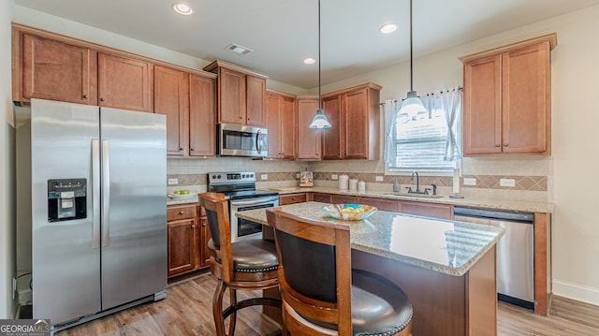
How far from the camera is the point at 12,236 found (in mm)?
2299

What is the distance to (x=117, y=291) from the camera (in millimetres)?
2457

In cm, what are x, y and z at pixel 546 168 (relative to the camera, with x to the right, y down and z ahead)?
(257, 0, 285)

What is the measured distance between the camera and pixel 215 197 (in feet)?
5.88

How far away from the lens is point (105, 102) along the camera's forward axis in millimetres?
2744

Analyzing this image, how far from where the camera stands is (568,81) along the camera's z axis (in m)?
2.74

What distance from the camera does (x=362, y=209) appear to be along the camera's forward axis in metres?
1.92

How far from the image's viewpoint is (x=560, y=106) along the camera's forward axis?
109 inches

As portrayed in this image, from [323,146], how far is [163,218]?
9.15ft

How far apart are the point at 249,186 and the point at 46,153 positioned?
8.37 ft

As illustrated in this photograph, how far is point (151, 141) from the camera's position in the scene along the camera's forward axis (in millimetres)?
2656

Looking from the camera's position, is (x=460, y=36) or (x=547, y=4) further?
(x=460, y=36)

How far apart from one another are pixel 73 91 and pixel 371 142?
357cm

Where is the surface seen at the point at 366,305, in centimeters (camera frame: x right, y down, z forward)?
(28, 58, 116)

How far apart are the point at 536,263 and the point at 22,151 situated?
488cm

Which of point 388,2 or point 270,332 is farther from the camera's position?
point 388,2

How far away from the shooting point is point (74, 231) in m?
2.23

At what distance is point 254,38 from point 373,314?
316 centimetres

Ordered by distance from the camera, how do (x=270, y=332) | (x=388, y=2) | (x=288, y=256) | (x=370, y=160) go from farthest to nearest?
(x=370, y=160)
(x=388, y=2)
(x=270, y=332)
(x=288, y=256)

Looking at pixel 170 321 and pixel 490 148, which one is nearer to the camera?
pixel 170 321

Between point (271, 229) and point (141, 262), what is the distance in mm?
1382

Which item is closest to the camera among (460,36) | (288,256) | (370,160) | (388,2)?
(288,256)

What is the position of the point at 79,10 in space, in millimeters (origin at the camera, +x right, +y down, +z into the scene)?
(-2134, -1522, 2646)
